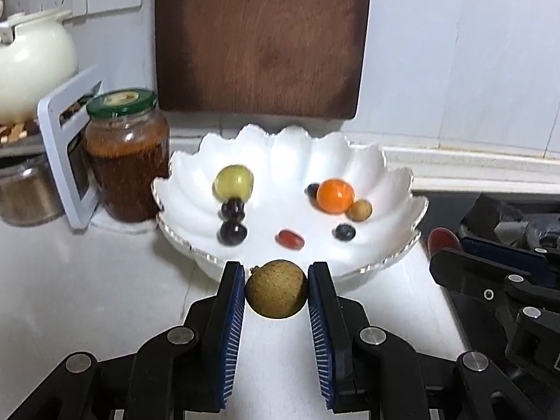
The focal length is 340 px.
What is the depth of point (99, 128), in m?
0.33
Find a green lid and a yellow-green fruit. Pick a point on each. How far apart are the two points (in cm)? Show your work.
Green lid: pixel (122, 104), depth: about 32.5 cm
Yellow-green fruit: pixel (233, 181), depth: about 39.2 cm
Difference across the image: about 13.7 cm
Depth difference = 39.2 - 32.5 = 6.7 cm
Total distance = sqrt(difference across the image^2 + depth difference^2) = sqrt(13.7^2 + 6.7^2) = 15.3 cm
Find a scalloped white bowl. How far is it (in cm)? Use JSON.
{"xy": [396, 196], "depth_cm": 37.5}
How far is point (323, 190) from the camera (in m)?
0.40
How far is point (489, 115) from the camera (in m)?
0.47
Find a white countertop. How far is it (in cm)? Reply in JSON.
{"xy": [2, 308], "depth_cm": 25.3}
